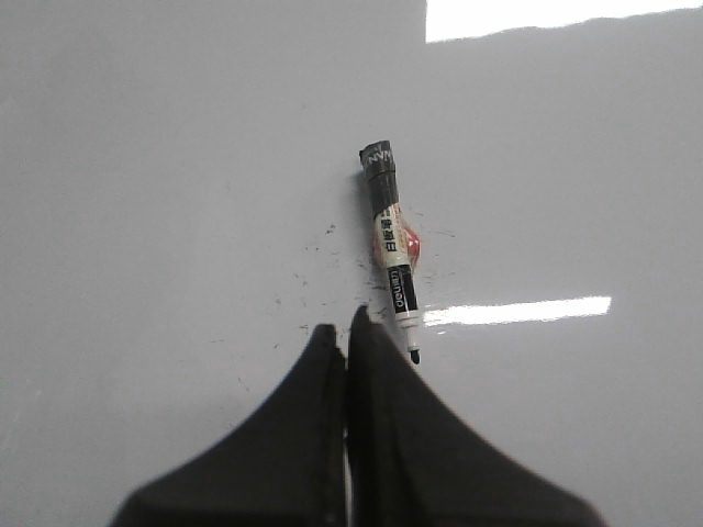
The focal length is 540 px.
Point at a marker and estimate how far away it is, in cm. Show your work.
Position in the image: (397, 240)
Edge pixels: (379, 142), (416, 362)
Span in the image = √((416 − 379)² + (362 − 142)²) = 223 px
Physical span ≈ 13.6 cm
Depth = focal length × physical span ÷ span in the image = 540 × 13.6 ÷ 223 = 32.9 cm
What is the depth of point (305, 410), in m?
0.083
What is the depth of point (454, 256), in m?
0.348
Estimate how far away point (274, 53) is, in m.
0.386
